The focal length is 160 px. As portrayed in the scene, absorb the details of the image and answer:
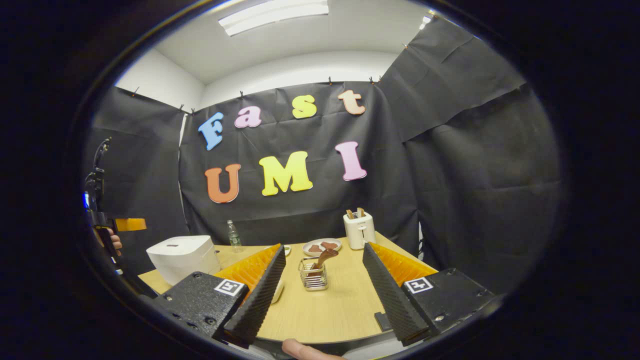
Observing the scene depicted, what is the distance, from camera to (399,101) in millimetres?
950

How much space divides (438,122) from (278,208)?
3.928 ft

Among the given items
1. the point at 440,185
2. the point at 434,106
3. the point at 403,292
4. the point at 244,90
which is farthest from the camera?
the point at 244,90

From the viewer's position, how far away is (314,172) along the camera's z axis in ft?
3.65

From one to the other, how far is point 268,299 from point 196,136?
149.9 cm

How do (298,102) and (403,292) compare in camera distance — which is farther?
(298,102)

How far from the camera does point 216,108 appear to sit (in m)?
1.05

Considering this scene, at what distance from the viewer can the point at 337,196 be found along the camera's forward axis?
1096 mm

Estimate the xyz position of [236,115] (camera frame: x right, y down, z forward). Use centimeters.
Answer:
(-70.6, -64.5, 107.8)

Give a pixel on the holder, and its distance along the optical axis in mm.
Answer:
(313, 275), 413 mm

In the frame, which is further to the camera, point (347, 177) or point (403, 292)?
point (347, 177)

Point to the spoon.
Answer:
(325,257)

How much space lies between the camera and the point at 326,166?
1115 mm

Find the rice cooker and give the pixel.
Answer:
[182, 257]

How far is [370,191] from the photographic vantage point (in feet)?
3.67

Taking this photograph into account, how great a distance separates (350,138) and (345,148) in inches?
4.10

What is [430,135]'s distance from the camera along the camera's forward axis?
2.524ft

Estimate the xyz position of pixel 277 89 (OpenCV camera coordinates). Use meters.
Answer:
(-0.375, -0.914, 1.114)

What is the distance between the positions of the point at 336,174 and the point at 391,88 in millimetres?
929

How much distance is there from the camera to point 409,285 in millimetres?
62
